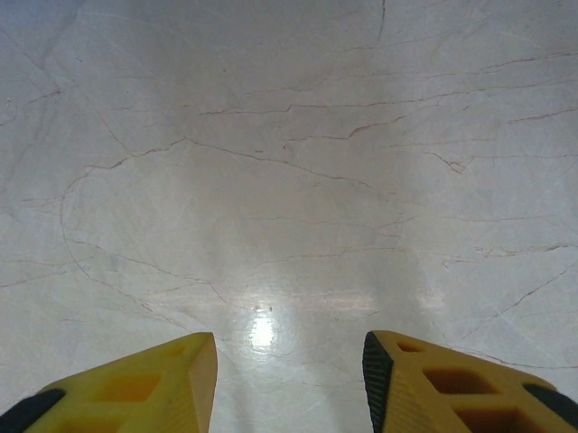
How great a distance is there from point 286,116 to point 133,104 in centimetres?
8.8

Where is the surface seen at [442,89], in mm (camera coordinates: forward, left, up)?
(169, -75, 62)

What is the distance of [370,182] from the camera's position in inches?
7.28

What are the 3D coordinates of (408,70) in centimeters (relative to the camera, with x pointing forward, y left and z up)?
(17.0, -6.0, 7.1)

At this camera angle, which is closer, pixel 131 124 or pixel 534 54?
pixel 534 54

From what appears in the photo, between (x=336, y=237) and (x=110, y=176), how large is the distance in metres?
0.139

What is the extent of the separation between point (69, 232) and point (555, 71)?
0.918 feet

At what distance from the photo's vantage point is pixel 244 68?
18.4 cm

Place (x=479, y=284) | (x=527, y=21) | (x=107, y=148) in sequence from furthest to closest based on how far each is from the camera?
(x=107, y=148) → (x=479, y=284) → (x=527, y=21)

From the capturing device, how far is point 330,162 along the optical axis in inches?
7.34

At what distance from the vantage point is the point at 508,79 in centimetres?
16.3

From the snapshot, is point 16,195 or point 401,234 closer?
point 401,234

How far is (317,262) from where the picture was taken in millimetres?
200

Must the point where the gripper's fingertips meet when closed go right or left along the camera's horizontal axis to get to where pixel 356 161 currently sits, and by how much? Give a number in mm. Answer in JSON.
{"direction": "right", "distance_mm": 36}

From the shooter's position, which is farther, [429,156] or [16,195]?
[16,195]

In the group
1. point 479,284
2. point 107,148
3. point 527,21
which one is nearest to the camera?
point 527,21

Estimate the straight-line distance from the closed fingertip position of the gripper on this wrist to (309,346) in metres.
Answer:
0.128

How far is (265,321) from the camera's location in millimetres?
215

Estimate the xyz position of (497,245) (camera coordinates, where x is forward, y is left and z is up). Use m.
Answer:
(0.180, -0.109, -0.014)

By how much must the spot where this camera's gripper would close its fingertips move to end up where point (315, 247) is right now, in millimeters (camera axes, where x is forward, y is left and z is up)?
(106, -16, 18)

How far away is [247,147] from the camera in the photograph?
193mm

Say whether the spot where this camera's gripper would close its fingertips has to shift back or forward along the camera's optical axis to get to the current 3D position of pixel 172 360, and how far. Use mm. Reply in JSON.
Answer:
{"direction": "back", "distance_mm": 18}

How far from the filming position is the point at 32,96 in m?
0.209

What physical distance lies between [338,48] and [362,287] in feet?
0.414

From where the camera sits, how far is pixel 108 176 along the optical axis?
21.2 cm

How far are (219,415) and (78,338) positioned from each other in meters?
0.111

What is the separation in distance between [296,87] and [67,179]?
15.2 centimetres
